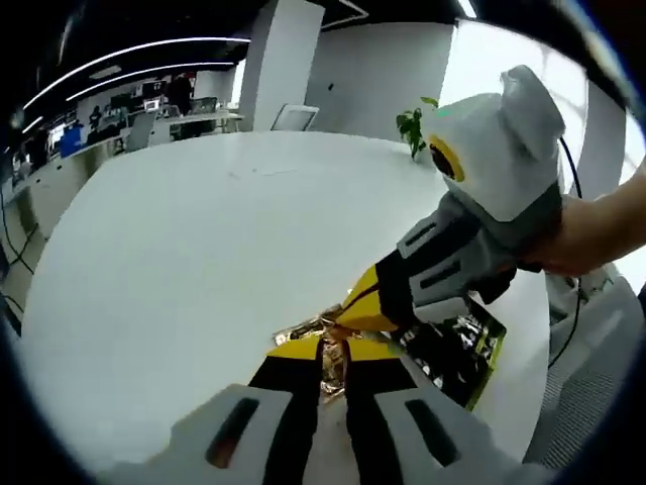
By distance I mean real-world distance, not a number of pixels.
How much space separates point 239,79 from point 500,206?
636.8 cm

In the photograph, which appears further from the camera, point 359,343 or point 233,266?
point 233,266

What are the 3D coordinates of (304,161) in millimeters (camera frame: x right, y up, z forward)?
(-61, 209, 524)

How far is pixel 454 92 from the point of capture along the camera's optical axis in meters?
1.665

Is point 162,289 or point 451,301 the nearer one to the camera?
point 451,301

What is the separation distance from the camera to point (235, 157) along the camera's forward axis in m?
0.492

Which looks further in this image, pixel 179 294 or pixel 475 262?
pixel 179 294

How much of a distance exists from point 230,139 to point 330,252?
69.3 centimetres

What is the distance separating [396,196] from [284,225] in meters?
0.266

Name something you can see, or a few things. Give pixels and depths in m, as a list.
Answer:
- white table [202, 263]: 0.189 m
- small potted plant [412, 125]: 0.839 m

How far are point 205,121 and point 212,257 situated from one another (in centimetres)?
324.3

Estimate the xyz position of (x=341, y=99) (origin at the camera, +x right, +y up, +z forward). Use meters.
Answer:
(0.209, 2.159, 2.718)

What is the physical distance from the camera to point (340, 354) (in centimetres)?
14.2

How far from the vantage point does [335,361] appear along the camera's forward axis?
13.7cm

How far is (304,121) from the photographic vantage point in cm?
121.3

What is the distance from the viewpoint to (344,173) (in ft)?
1.619

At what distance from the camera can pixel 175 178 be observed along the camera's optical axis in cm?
34.5

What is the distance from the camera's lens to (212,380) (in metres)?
0.105
